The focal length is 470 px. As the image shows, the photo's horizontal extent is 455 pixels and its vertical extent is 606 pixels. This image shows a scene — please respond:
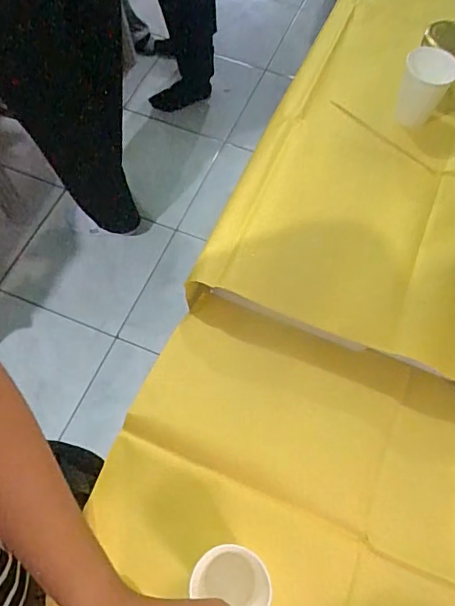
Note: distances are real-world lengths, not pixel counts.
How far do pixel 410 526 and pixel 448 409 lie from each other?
0.148m

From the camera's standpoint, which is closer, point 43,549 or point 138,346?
point 43,549

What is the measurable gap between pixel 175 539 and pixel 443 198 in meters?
0.569

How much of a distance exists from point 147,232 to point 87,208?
0.625ft

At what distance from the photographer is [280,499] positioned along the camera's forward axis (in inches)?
20.94

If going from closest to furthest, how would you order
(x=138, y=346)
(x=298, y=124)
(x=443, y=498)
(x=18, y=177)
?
1. (x=443, y=498)
2. (x=298, y=124)
3. (x=138, y=346)
4. (x=18, y=177)

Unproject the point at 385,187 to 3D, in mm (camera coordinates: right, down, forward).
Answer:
(221, -162, 658)

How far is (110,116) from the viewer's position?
45.55 inches

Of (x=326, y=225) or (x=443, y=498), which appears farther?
(x=326, y=225)

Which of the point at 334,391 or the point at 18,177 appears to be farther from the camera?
the point at 18,177

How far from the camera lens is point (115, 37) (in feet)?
2.997

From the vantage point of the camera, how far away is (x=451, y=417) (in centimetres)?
56.9

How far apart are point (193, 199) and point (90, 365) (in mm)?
651

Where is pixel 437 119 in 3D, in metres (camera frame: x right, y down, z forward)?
(0.329, -0.286, 0.739)

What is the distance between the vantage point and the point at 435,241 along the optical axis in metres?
0.636

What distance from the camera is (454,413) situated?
0.570 m

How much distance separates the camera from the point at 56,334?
1.362 m

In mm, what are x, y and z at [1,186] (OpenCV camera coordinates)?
(-675, -348, 1439)

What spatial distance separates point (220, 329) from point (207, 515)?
0.230 metres

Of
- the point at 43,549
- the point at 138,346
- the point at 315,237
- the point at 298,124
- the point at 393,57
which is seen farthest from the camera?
the point at 138,346

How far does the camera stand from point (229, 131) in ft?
5.539

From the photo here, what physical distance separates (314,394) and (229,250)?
0.216 m

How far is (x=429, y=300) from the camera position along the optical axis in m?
0.603
